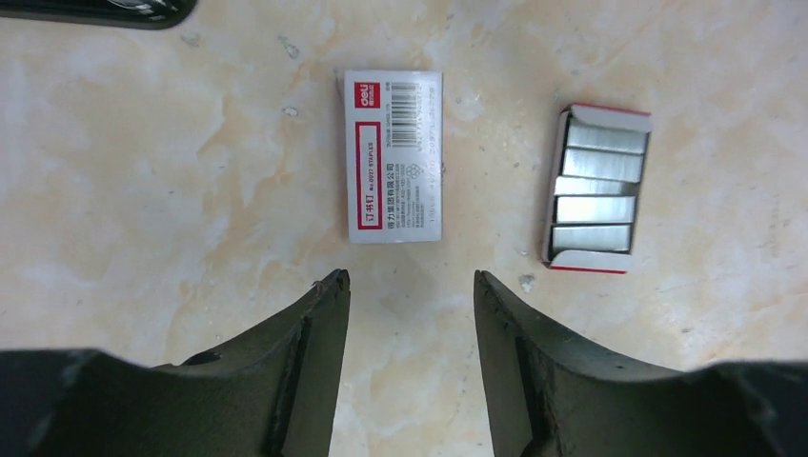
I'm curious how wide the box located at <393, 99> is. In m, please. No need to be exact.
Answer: 0.04 m
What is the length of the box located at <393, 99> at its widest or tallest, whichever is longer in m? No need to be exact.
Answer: 0.07 m
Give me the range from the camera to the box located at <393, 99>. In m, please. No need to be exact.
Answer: 0.16 m
